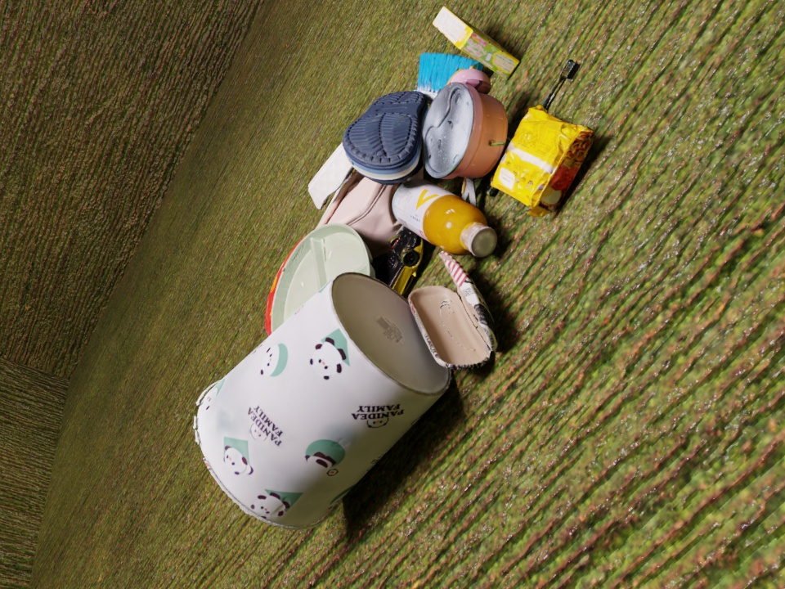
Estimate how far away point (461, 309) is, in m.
0.830
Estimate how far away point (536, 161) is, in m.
0.832
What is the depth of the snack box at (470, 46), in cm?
105.6
